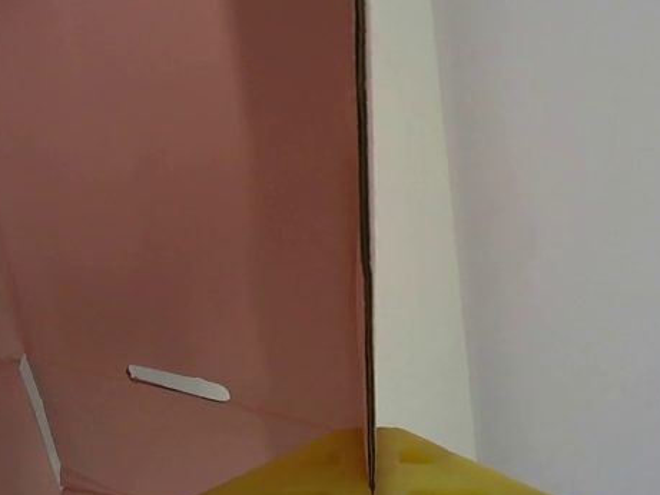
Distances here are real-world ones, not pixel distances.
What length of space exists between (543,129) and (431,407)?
0.250 m

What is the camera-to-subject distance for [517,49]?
0.434 metres

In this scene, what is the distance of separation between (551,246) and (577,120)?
0.362 feet

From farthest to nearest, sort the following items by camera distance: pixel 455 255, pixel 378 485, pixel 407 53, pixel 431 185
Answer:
pixel 455 255, pixel 431 185, pixel 407 53, pixel 378 485

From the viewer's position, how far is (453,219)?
50.9cm

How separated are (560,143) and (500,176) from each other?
57 millimetres

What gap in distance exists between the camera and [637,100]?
1.338ft

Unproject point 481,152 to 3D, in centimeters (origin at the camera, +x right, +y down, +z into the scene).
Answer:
(13.1, -8.2, 47.7)

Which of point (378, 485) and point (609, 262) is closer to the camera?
point (378, 485)

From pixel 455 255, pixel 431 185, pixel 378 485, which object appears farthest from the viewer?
pixel 455 255

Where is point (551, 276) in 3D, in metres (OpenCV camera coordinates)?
(0.198, 0.026, 0.488)

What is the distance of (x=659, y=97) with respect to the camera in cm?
40.1

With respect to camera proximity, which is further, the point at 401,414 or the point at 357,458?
the point at 401,414

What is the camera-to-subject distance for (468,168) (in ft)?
1.596

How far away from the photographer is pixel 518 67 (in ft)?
1.437

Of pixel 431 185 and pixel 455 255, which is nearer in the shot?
pixel 431 185

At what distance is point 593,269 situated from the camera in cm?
46.8

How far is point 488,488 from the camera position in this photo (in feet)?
0.229

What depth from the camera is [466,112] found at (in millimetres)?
470

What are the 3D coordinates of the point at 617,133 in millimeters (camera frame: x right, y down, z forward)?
(225, -89, 422)

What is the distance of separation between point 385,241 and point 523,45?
0.199m

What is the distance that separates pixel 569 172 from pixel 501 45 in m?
0.117

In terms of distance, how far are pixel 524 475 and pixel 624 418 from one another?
0.422 feet
